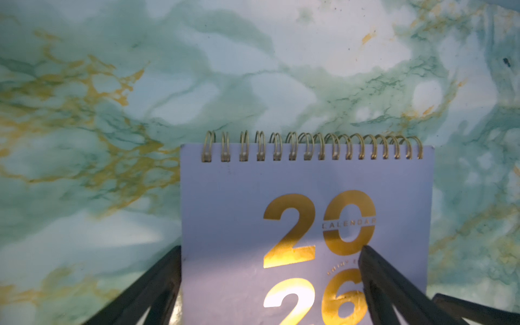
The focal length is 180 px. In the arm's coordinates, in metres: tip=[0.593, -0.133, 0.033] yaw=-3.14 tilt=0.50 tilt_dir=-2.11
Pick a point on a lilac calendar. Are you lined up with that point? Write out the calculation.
Lilac calendar: pixel (306, 180)
Spot straight below the gripper: (267, 253)
Offset right in the picture ≈ 0.022 m
Offset up in the picture ≈ 0.036 m
Picture right, in the arm's axes = (cos(yaw), sin(yaw)) = (cos(-3.14), sin(-3.14)) = (-1.000, -0.002)
Picture up, in the arm's axes = (-sin(yaw), cos(yaw)) = (0.002, -1.000)
Move = offset right × picture right + offset up × picture up = 0.022 × (-1.000, -0.002) + 0.036 × (0.002, -1.000) = (-0.022, -0.036) m
Target = tip + move = (0.593, -0.133) + (-0.022, -0.036) = (0.571, -0.169) m
Length of the move = √((-0.022)² + (-0.036)²) = 0.042 m
Lined up (within 0.02 m)? 0.042 ≥ 0.02, so no
